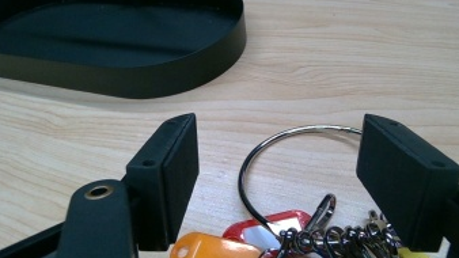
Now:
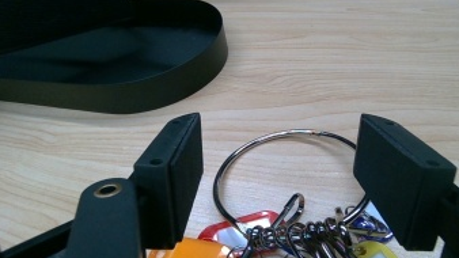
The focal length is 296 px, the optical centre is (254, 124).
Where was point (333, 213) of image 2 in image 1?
[367, 216]
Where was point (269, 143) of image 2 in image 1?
[294, 137]
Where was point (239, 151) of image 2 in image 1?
[264, 144]
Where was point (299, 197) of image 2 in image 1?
[331, 198]
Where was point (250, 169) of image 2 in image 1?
[275, 164]
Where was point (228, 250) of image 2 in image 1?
[258, 251]
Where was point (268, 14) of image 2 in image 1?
[287, 0]
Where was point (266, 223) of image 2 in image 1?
[296, 223]
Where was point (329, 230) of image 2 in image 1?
[370, 236]
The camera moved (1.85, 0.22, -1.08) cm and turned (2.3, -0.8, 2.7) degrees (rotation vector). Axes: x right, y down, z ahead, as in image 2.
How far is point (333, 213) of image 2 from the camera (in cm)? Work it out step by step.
Same point in image 1: (367, 216)
Lens distortion: small
Corrected for the turn = (367, 216) rotated by (-2.3, 0.8, -2.7) degrees = (378, 224)
Disparity in x = 378 - 333 = 45 px
Pixels from centre = 378 - 254 = 124 px
Depth = (focal length * move right - pixels from centre * move ahead) / disparity = (296 * 1.85 - 124 * (-1.08)) / 45 = (547.6 - (-133.92)) / 45 = 681.52 / 45 = 15.1 cm
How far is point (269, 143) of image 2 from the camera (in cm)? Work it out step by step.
Same point in image 1: (294, 137)
Lens distortion: small
Corrected for the turn = (294, 137) rotated by (-2.3, 0.8, -2.7) degrees = (299, 147)
Disparity in x = 299 - 269 = 30 px
Pixels from centre = 299 - 254 = 45 px
Depth = (focal length * move right - pixels from centre * move ahead) / disparity = (296 * 1.85 - 45 * (-1.08)) / 30 = (547.6 - (-48.6)) / 30 = 596.2 / 30 = 19.9 cm
